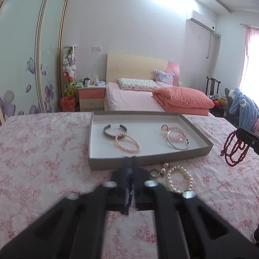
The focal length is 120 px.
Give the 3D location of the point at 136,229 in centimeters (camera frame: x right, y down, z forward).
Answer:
(1.1, 15.2, 14.0)

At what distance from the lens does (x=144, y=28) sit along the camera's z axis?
170.7cm

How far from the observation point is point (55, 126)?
342 millimetres

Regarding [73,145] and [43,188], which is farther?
[73,145]

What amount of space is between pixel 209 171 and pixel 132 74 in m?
2.186

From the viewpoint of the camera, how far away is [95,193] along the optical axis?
2.68 inches

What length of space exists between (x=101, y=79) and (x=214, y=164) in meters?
2.240

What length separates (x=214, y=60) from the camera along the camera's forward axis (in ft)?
7.350

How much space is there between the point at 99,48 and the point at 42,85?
3.907 feet

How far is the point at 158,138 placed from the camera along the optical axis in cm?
34.5

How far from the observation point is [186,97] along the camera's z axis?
49.30 inches

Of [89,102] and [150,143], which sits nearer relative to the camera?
[150,143]

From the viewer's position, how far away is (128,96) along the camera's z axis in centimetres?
156.9

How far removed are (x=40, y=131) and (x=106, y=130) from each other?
8.37 inches

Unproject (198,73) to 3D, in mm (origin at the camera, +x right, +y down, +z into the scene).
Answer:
(1686, -1381, 2428)

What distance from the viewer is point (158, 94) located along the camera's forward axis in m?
1.593

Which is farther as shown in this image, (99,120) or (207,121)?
(207,121)
